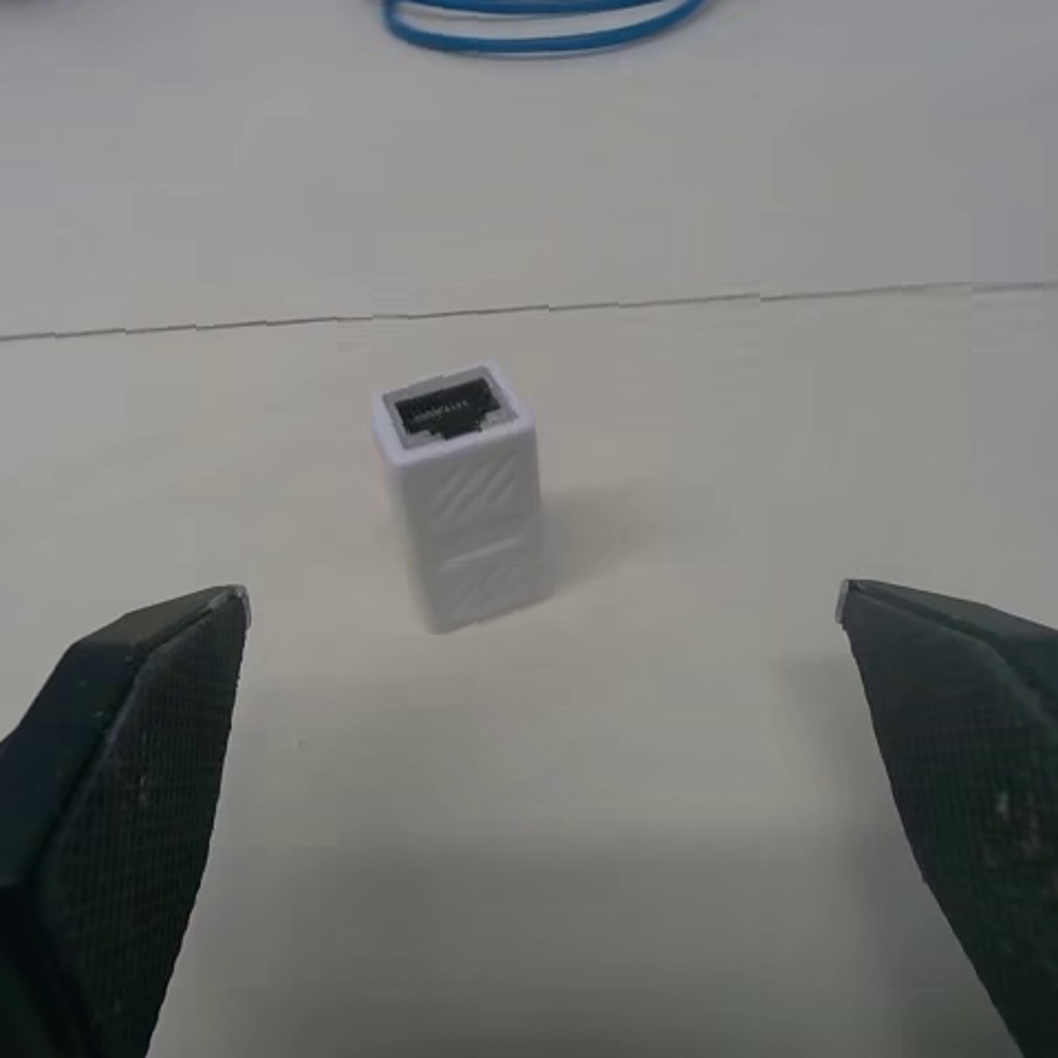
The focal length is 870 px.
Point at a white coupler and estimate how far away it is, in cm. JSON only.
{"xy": [455, 501], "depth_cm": 12.5}
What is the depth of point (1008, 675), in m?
0.071
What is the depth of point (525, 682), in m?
0.134
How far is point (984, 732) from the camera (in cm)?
7.3
